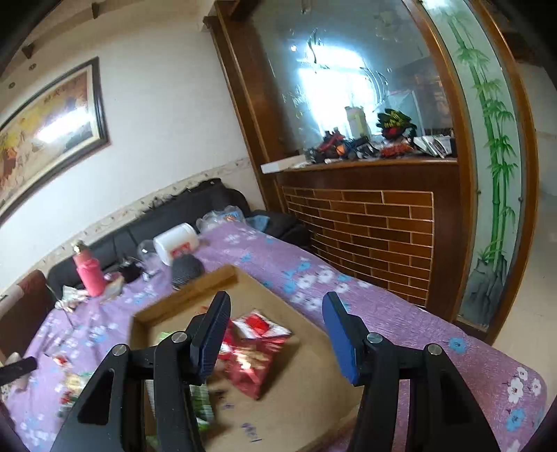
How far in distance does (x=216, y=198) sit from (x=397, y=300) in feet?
5.004

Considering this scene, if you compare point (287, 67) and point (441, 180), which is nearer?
point (441, 180)

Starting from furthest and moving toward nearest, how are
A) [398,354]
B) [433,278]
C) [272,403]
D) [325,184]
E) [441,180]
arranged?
[325,184] → [433,278] → [441,180] → [272,403] → [398,354]

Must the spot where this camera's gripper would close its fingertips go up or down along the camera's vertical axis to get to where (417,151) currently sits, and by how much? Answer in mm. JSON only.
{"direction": "up", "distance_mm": 349}

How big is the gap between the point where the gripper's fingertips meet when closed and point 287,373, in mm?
109

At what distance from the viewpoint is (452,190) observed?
0.498m

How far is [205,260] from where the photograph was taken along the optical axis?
0.485m

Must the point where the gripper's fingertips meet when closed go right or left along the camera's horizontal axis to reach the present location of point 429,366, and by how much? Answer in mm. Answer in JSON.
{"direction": "right", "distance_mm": 55}

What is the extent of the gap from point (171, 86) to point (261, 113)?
3.095 feet

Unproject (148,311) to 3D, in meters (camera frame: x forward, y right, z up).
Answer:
(0.295, -0.209, -0.117)

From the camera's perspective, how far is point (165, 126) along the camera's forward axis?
1438 mm

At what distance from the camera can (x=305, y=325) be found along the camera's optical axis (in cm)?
20.2

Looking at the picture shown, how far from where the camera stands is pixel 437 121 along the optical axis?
19.69 inches

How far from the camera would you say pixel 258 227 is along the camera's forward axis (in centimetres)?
134.9

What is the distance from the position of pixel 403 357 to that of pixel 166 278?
515 millimetres

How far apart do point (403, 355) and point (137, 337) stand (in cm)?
33.9

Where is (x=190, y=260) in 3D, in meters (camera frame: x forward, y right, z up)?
(0.442, -0.186, -0.044)

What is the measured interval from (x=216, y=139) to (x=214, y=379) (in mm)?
1877

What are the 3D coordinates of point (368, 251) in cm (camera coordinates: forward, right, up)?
(91.2, 42.4, -5.3)

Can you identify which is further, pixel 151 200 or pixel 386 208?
pixel 151 200

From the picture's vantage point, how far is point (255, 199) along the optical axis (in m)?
1.932

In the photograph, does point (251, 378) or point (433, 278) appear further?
point (433, 278)

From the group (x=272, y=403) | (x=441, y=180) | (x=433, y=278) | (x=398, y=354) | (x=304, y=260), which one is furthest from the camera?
(x=433, y=278)

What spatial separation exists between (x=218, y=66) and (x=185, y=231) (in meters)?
1.936

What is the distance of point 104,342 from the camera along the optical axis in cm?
26.9

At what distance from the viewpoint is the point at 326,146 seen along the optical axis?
960mm

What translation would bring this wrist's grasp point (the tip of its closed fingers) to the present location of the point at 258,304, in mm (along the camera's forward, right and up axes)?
(169, -25, -55)
